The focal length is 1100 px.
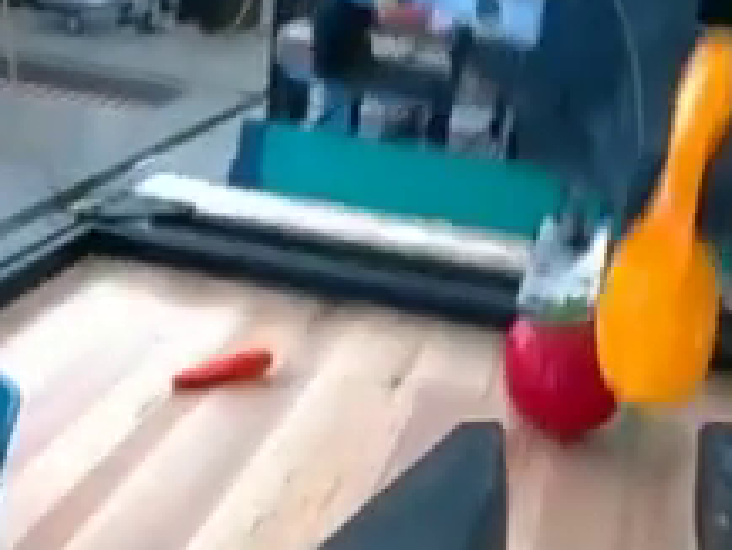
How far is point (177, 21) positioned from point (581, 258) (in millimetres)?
5584

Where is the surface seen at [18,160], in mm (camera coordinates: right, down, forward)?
(-1200, -402, 4034)

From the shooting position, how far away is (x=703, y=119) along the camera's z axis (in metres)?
0.166

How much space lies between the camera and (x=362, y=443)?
54.2cm

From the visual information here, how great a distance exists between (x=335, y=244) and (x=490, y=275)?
112 mm

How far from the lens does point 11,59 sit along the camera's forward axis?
213.01 inches

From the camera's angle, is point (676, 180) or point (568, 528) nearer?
point (676, 180)

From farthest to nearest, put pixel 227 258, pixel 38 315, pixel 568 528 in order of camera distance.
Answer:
pixel 227 258, pixel 38 315, pixel 568 528

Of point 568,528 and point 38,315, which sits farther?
point 38,315

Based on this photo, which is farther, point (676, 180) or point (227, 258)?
point (227, 258)

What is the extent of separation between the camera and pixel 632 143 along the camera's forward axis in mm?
176

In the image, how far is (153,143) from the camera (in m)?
4.458

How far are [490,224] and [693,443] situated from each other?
0.957 meters

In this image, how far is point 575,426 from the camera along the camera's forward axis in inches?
21.53

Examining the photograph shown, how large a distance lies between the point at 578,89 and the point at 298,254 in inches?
20.79

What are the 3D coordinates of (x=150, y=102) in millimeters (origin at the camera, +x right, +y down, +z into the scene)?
(-942, -768, 5064)

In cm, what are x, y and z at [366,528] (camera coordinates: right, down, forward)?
(0.0, 1.8, 7.9)

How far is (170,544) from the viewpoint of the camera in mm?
453

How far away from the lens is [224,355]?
598 mm

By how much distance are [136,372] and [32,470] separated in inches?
4.12

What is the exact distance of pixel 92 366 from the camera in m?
0.597

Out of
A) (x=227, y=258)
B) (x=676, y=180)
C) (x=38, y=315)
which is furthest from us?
(x=227, y=258)

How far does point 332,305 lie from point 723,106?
543 mm
